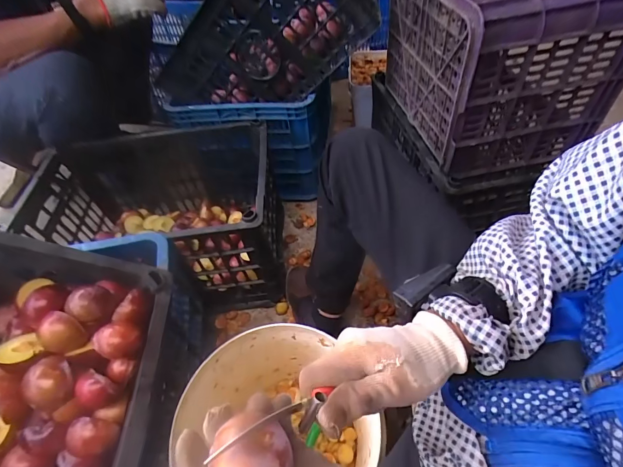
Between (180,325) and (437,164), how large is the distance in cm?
56.1

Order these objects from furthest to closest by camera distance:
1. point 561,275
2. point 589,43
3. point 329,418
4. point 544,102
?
point 544,102 > point 589,43 > point 561,275 > point 329,418

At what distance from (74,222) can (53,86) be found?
0.299 m

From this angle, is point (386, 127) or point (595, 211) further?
point (386, 127)

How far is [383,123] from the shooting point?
989 millimetres

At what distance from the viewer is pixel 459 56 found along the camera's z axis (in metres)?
0.539

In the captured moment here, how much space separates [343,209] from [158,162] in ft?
1.839

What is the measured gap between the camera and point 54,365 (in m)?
0.376

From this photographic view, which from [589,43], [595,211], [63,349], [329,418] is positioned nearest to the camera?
[329,418]

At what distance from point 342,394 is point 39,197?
776mm

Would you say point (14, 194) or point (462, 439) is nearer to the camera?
point (462, 439)

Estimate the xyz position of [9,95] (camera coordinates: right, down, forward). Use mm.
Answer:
(-574, -263, 675)

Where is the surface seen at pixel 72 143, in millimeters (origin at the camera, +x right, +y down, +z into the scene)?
(-521, -196, 768)

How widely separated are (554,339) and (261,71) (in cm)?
76.8

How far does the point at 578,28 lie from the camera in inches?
19.89

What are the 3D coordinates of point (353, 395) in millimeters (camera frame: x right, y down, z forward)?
(31, 118, 248)

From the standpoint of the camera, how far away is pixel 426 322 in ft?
0.965

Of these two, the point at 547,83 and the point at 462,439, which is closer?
the point at 462,439

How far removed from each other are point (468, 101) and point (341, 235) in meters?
0.310

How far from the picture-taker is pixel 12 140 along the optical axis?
728mm

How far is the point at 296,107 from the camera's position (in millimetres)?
799

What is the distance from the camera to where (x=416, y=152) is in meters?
0.757

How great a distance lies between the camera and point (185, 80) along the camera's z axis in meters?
0.842
